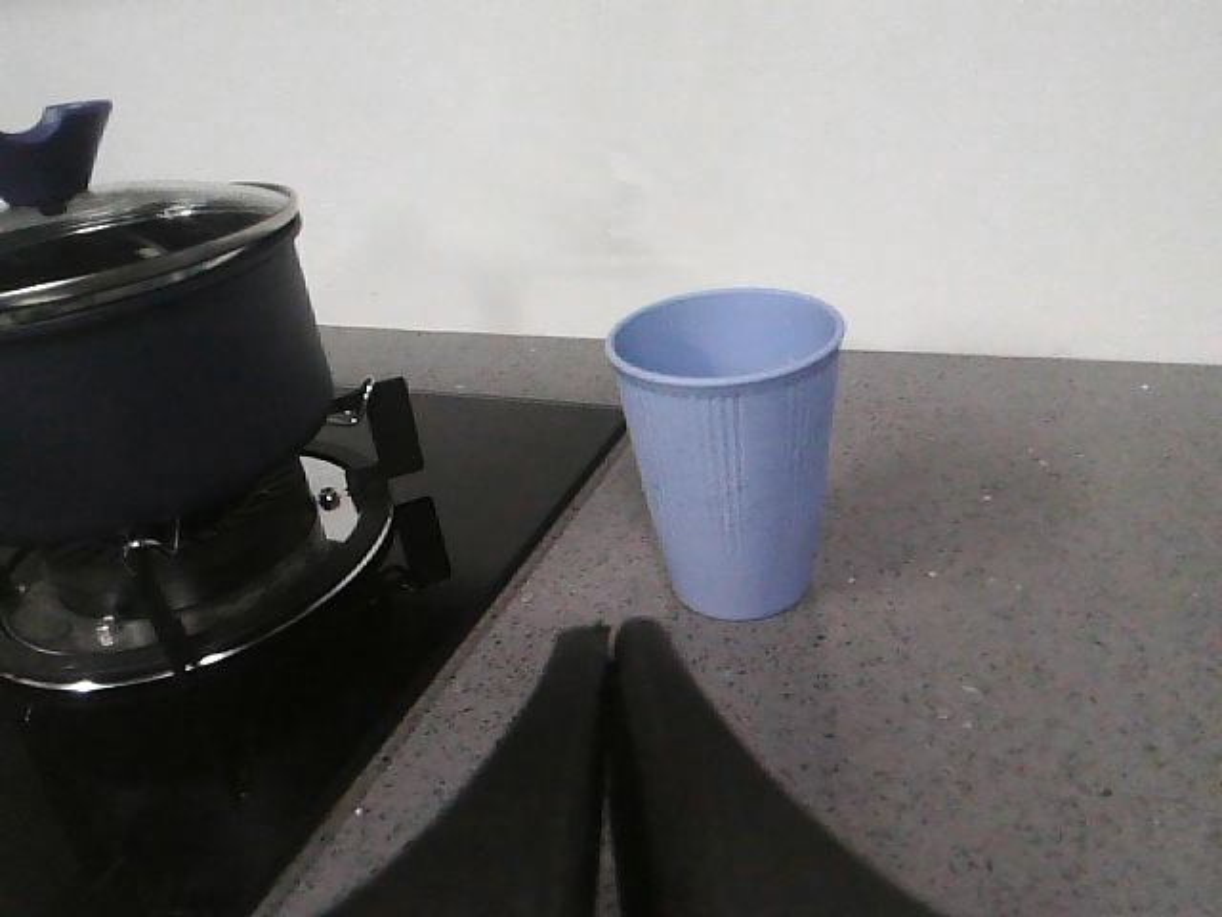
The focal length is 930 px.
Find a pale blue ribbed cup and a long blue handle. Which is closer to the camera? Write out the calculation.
Pale blue ribbed cup: at (707, 400), depth ≈ 28.8 cm
Long blue handle: at (48, 157), depth ≈ 34.0 cm
Depths: 28.8 < 34.0
Closer: pale blue ribbed cup
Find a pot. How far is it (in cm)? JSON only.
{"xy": [167, 377], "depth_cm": 31.9}
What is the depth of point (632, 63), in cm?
53.2
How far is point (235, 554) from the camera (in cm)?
37.8
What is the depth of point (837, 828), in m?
0.268
